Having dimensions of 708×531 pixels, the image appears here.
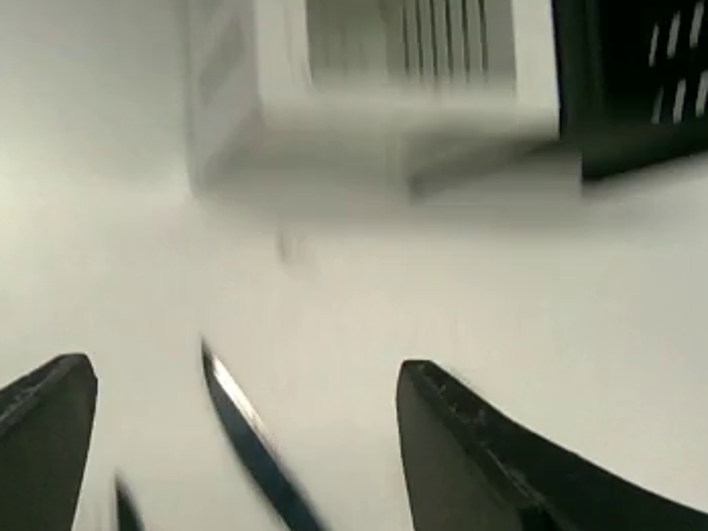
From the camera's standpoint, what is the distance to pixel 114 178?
0.350 m

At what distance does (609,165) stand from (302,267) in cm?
16.4

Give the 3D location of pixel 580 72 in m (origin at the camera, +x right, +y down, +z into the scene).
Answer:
(0.077, -0.066, 0.281)

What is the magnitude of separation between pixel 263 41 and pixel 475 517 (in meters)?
0.180

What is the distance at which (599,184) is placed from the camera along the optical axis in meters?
0.435

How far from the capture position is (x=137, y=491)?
342 millimetres

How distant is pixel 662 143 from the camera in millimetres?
319

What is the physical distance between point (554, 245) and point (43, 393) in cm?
34.5

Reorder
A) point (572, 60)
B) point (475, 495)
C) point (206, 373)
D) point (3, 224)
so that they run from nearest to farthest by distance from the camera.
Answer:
point (475, 495)
point (572, 60)
point (3, 224)
point (206, 373)

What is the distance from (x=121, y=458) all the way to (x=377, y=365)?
127 mm

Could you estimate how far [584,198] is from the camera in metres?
0.433

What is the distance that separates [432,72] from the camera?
12.95 inches

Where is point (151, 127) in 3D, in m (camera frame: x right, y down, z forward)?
(-0.092, -0.063, 0.357)

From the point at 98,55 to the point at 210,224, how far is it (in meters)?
0.091

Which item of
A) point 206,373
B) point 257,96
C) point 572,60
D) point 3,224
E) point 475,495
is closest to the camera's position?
point 475,495

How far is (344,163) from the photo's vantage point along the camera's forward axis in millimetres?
388

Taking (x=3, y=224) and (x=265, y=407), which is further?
(x=265, y=407)

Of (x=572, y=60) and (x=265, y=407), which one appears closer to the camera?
(x=572, y=60)

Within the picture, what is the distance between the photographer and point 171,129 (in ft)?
1.182

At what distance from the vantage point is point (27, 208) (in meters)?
0.336

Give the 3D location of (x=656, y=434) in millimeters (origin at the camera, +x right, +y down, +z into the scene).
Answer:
(160, 90, 437)

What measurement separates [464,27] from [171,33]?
0.141 metres
